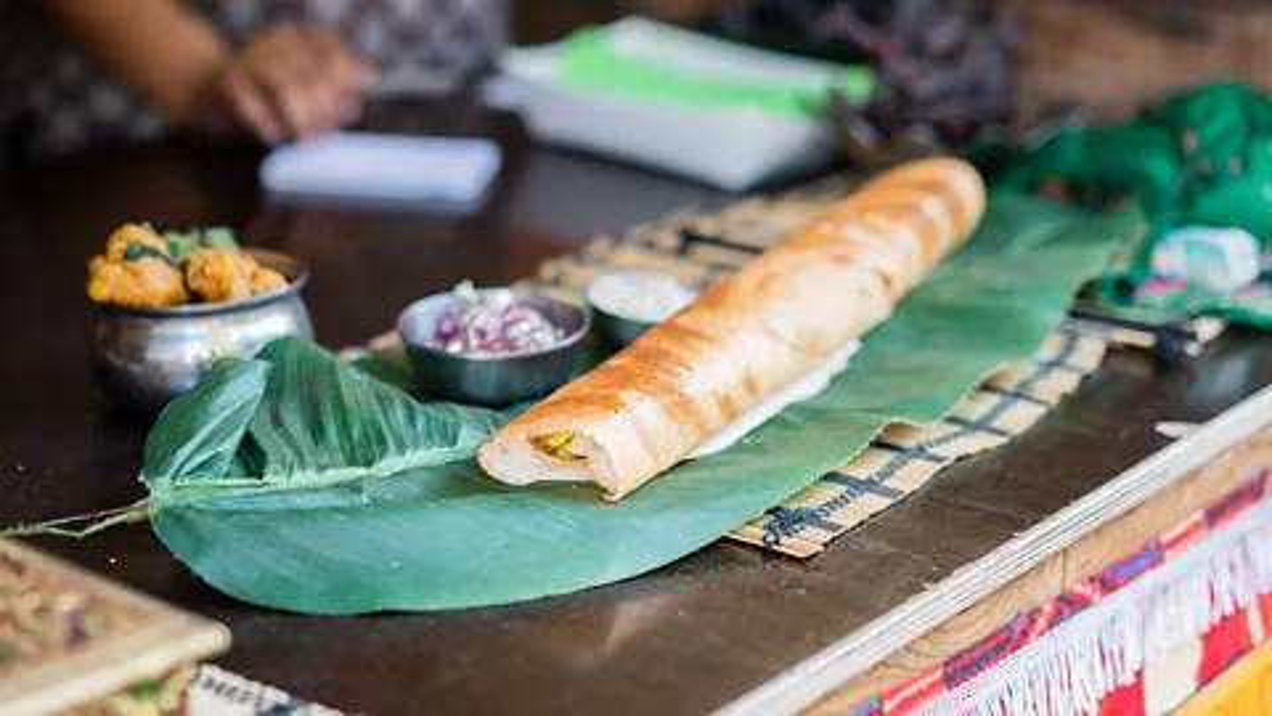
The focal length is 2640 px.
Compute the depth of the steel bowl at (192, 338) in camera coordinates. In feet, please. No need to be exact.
approximately 4 ft
